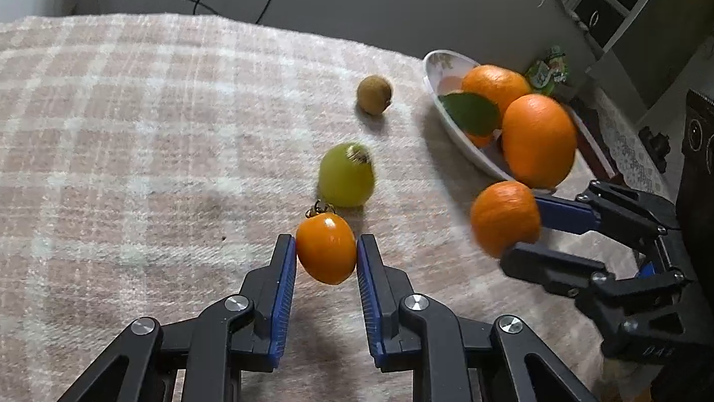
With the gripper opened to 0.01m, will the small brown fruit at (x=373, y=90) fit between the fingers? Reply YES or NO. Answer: NO.
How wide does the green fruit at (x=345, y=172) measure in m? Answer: 0.029
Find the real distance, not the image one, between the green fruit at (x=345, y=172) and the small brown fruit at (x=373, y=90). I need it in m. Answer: 0.090
